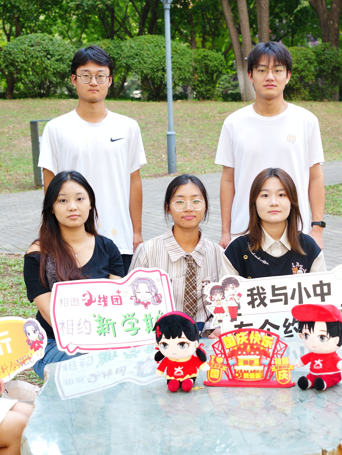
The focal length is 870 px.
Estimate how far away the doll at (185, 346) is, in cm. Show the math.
Endpoints: (167, 313), (188, 391)
Real size ≈ 25.5 cm
Size in the image = √((188 − 167)² + (391 − 313)²) = 81 px
Distance from the camera = focal length × real size ÷ size in the image = 870 × 25.5 ÷ 81 = 273.9 cm
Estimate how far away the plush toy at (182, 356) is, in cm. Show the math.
Endpoints: (179, 311), (184, 391)
Real size ≈ 25.2 cm
Size in the image = √((184 − 179)² + (391 − 311)²) = 80 px
Distance from the camera = focal length × real size ÷ size in the image = 870 × 25.2 ÷ 80 = 274.1 cm
